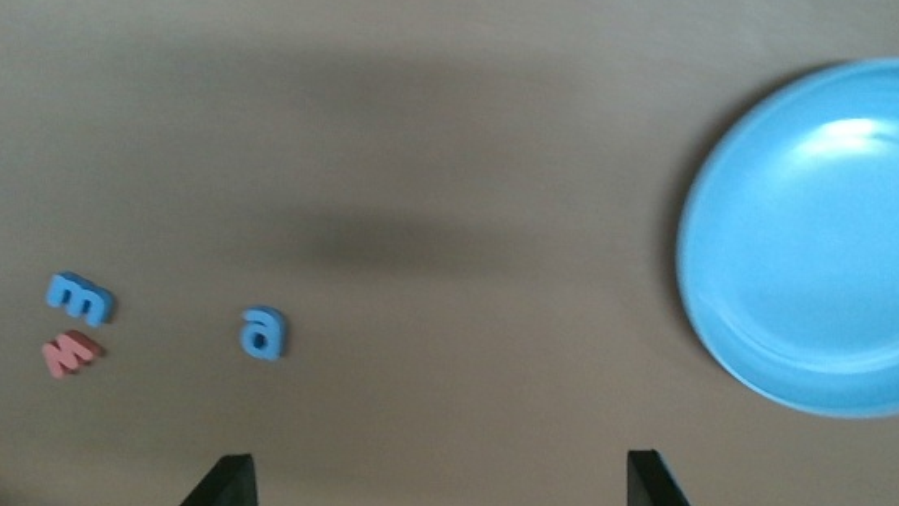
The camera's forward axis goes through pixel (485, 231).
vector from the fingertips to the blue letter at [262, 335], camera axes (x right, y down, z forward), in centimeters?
-13.1, 0.7, 23.8
